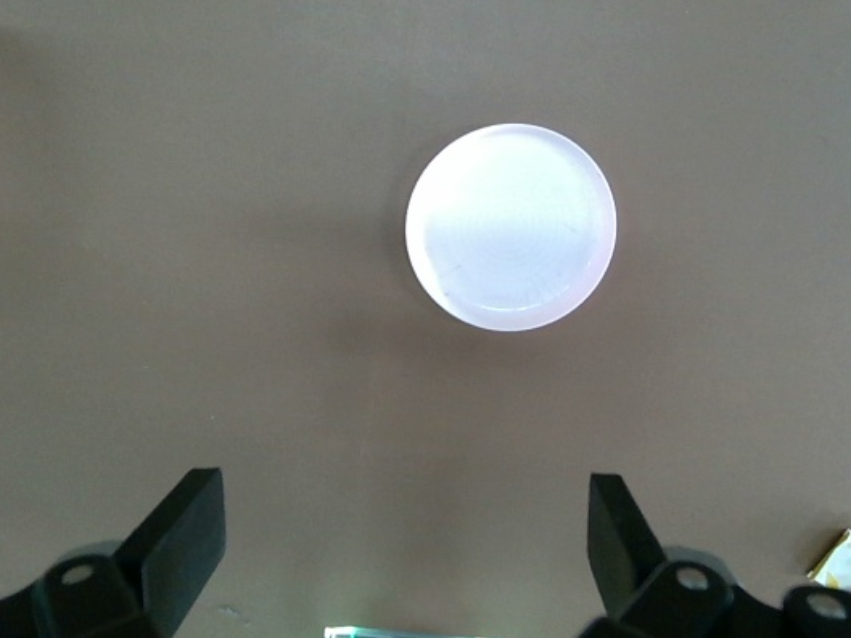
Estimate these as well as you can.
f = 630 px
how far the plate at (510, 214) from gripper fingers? about 408mm
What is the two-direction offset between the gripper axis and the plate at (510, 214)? right by 66mm, then up by 56mm
